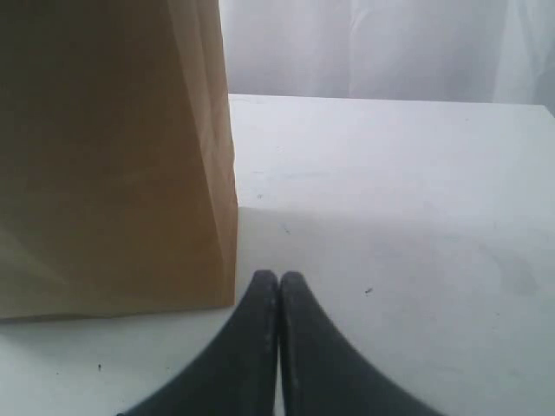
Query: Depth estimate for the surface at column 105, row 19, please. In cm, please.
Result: 18.8
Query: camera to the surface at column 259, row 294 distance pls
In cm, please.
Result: 10.1
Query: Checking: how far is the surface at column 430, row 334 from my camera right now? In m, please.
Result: 0.321
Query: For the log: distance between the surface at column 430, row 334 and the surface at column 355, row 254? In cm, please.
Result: 10.0
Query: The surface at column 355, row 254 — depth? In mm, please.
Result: 398
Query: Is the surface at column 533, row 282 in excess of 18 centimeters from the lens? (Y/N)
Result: Y
